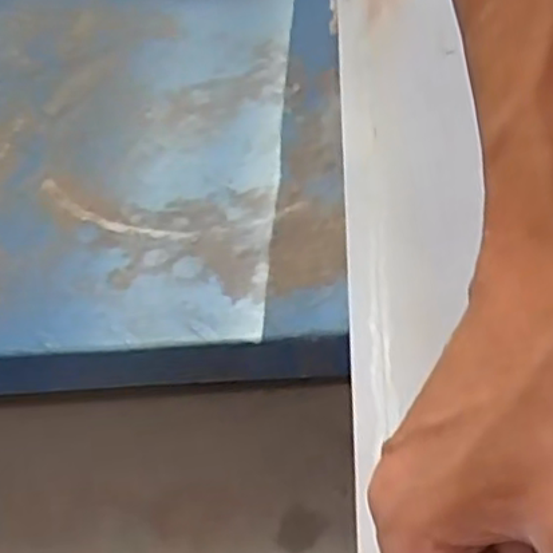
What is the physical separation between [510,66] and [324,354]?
22.6 cm

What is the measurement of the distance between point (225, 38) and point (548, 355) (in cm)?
46.8

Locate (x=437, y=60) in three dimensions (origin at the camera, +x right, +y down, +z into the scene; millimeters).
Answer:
(95, -126, 483)

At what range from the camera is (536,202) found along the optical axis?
0.21 m

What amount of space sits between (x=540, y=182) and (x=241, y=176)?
0.31 meters

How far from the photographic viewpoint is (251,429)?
56.4 cm

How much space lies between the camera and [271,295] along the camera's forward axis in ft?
1.45

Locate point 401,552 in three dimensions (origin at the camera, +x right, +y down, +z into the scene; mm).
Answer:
(35, 78, 222)

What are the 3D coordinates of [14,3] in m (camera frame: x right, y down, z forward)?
(-0.210, -0.218, 0.673)

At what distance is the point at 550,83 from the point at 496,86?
1.6cm

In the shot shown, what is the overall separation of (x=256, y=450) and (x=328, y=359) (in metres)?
0.15

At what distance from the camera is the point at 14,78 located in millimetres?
600

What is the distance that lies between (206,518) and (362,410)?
0.23 m

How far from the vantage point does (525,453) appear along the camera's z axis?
20.0 centimetres

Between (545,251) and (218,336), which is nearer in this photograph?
(545,251)

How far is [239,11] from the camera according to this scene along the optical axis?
0.64 metres

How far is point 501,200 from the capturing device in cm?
22.4

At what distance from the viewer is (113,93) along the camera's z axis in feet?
1.87

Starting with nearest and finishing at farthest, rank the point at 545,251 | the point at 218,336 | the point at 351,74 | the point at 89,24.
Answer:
the point at 545,251
the point at 218,336
the point at 351,74
the point at 89,24

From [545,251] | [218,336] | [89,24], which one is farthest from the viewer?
[89,24]

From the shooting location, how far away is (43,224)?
1.643 ft
